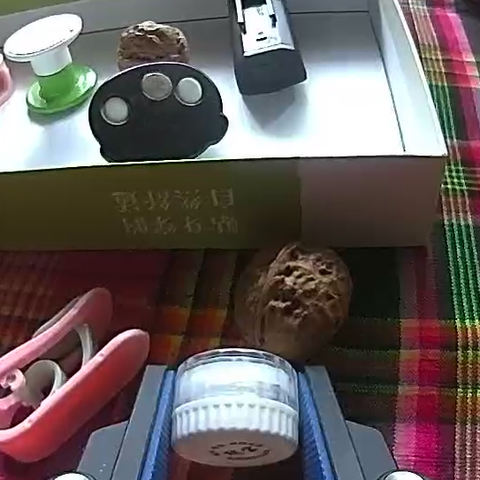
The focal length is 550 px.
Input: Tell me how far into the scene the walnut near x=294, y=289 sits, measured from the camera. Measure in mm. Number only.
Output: 123
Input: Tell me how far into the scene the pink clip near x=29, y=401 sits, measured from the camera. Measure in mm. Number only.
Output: 126
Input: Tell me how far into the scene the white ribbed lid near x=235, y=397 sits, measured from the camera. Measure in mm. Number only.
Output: 105
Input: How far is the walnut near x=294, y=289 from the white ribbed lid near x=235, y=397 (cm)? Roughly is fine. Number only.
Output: 3
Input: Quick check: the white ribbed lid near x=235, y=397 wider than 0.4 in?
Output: Yes.
